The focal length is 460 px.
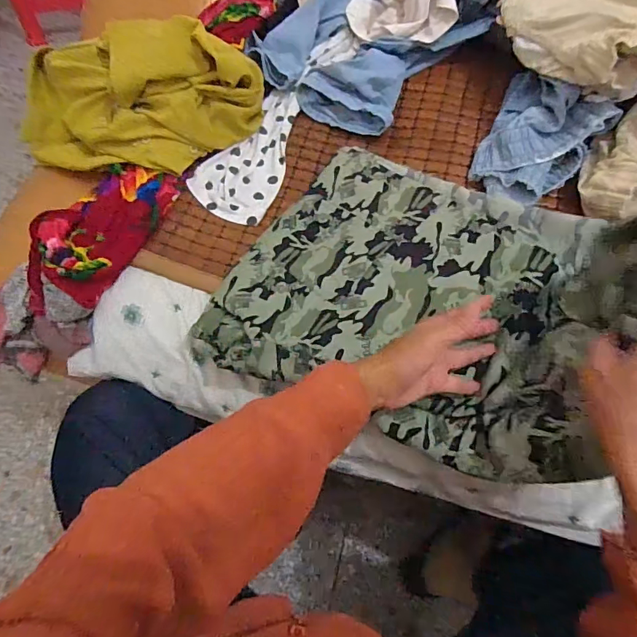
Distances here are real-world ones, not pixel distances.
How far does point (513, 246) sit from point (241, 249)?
312mm

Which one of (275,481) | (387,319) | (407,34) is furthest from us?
(407,34)

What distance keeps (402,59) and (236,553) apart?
0.63 metres

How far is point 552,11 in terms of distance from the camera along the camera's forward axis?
50.0 centimetres

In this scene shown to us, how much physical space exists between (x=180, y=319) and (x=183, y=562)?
28.7 centimetres

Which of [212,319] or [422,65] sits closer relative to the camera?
[212,319]

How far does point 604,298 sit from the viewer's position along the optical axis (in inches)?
14.60

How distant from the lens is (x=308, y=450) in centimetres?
35.1

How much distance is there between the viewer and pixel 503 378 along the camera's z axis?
0.45m

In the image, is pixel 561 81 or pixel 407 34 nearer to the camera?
pixel 561 81

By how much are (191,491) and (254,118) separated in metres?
0.49

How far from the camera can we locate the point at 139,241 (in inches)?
21.56

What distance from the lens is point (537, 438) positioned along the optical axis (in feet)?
1.27

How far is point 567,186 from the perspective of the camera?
55.2 cm

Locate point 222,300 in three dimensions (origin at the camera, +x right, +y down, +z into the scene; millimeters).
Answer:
(-104, -21, 495)

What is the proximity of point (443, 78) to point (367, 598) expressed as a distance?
0.83 metres

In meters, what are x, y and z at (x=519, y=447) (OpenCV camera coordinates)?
(0.171, 0.108, 0.402)

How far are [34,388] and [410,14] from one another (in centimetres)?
90.6

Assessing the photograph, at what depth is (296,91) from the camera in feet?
2.03

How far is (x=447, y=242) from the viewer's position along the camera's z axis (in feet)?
1.66

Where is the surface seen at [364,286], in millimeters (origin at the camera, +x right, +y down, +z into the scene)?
(51, -37, 503)

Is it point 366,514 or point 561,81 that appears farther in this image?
point 366,514

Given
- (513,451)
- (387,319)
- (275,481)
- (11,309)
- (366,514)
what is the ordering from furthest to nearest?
(366,514) > (11,309) > (387,319) > (513,451) > (275,481)
